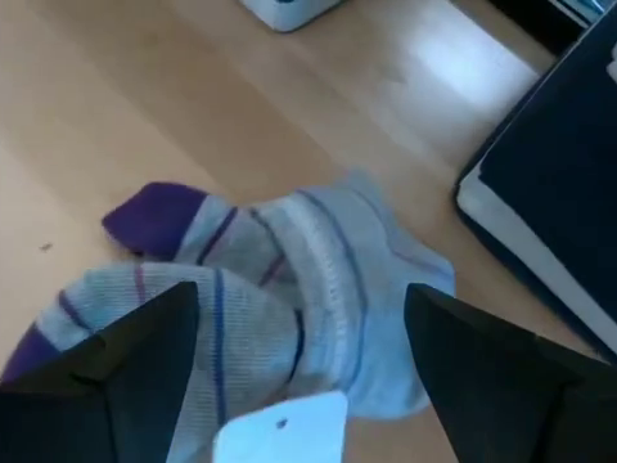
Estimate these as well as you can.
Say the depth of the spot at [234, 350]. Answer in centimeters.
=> 10.9 cm
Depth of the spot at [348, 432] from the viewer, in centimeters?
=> 13.7 cm
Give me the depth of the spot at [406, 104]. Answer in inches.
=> 8.6 in
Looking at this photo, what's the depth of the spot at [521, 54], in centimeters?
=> 27.9 cm
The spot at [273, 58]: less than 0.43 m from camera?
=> yep
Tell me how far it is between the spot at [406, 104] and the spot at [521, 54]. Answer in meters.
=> 0.115 m
